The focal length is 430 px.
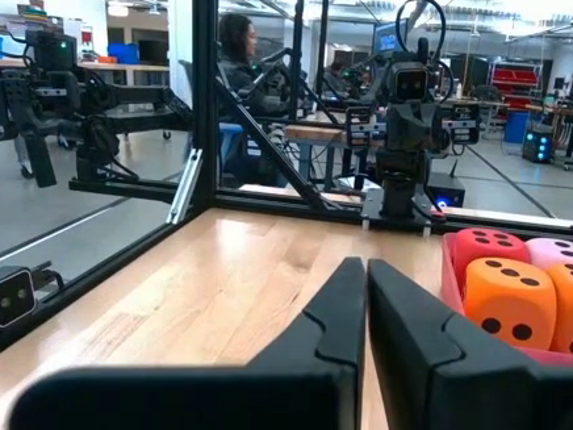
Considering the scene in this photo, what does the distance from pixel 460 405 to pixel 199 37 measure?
0.798m

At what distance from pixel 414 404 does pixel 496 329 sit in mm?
349

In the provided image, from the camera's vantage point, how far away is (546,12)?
4357 mm

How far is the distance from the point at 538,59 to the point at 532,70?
0.139 meters

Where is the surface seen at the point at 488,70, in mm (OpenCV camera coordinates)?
(2292, -1642, 4600)

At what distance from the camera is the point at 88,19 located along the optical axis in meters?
4.632

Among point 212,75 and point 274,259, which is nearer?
point 274,259

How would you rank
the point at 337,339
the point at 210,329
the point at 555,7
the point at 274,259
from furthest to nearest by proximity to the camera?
1. the point at 555,7
2. the point at 274,259
3. the point at 210,329
4. the point at 337,339

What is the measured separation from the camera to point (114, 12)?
4690 mm

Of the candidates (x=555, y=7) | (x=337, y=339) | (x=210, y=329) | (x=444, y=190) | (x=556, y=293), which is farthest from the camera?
(x=555, y=7)

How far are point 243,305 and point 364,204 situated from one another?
0.386 metres

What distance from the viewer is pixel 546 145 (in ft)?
15.354

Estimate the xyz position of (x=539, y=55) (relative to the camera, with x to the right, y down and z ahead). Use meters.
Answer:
(2.875, -1.808, 4.531)

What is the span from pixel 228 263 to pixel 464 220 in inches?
17.35

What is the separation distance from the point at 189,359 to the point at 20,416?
376 mm

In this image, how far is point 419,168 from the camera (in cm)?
71.9

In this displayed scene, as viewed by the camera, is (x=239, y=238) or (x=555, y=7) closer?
(x=239, y=238)

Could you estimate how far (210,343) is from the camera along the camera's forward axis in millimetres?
416

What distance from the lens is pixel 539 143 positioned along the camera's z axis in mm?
4701

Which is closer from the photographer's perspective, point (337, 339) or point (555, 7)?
point (337, 339)

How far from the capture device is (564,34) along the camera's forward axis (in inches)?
173.94

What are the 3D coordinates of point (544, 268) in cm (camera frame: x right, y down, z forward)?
(26.9, 5.6, 41.9)

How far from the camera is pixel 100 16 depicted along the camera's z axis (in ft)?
15.475
